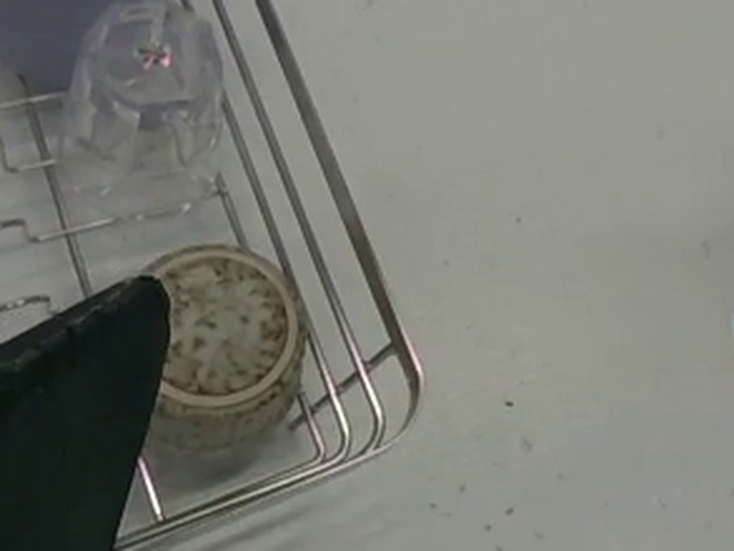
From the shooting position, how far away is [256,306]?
1.168 feet

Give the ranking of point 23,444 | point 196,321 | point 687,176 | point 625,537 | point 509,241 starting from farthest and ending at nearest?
1. point 687,176
2. point 509,241
3. point 625,537
4. point 196,321
5. point 23,444

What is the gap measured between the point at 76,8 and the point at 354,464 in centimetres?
20.2

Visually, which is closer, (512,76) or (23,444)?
(23,444)

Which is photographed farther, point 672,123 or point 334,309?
point 672,123

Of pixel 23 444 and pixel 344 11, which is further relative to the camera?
pixel 344 11

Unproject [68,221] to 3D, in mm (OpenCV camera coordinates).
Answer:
(-121, -23, 420)

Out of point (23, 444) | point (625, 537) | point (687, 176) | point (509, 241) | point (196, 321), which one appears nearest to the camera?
point (23, 444)

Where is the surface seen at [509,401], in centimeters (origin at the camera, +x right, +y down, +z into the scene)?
(6.3, 5.5, 43.1)

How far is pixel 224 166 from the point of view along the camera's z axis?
1.452 ft

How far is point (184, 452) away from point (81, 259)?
0.089 m

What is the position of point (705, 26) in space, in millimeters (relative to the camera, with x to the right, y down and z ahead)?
(193, -142, 531)

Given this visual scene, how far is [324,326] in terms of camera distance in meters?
0.427

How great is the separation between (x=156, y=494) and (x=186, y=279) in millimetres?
90

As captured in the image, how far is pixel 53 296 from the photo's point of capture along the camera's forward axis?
0.409 metres

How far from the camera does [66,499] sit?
12.5 cm

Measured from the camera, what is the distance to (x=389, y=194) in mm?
454

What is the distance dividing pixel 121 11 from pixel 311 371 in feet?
0.537

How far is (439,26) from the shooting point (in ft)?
1.617

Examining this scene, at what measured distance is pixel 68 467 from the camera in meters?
0.125

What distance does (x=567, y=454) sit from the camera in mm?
428

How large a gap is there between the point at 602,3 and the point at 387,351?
240 mm

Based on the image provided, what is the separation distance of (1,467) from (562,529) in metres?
0.341
